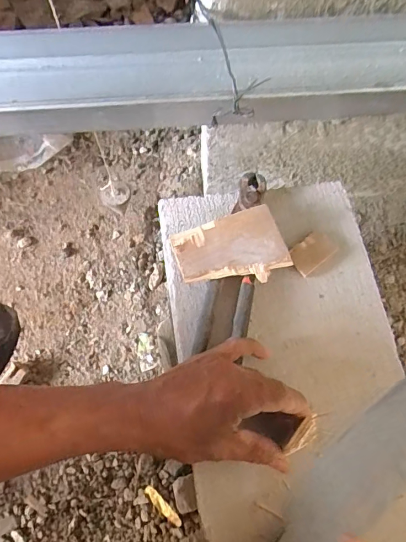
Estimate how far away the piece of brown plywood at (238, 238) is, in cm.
37.8
